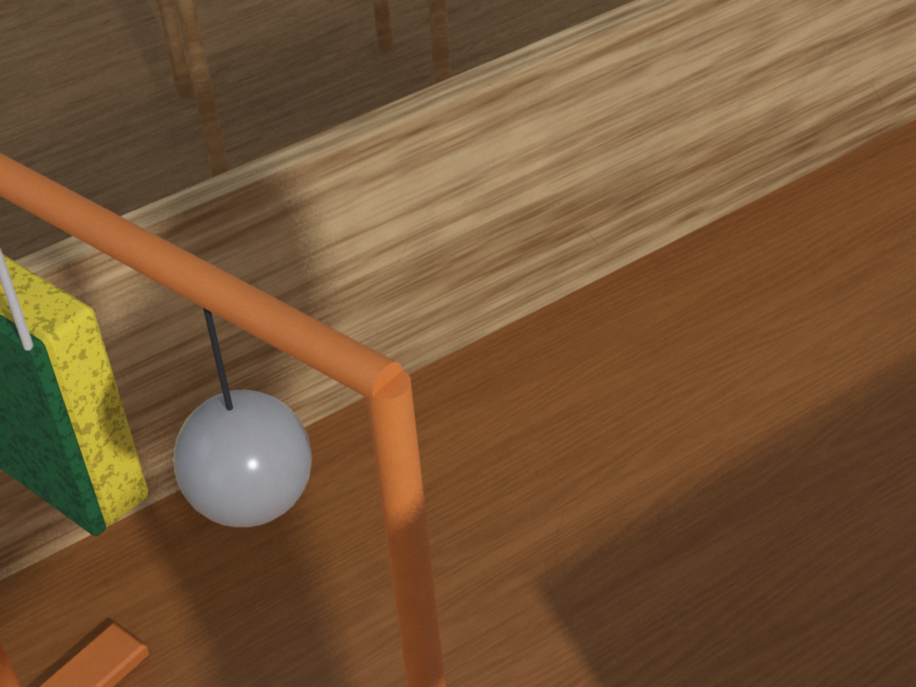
Give the depth of the sponge at 64,408 relative to the camera. In centimetres, please.
55.4
Please tell me the depth of the spot at pixel 575,562 as seen from the camera. In centimetres, please.
94.1
What's the straight distance from the ball at 242,459 over to the sponge at 64,408, in centimetres?
13.4
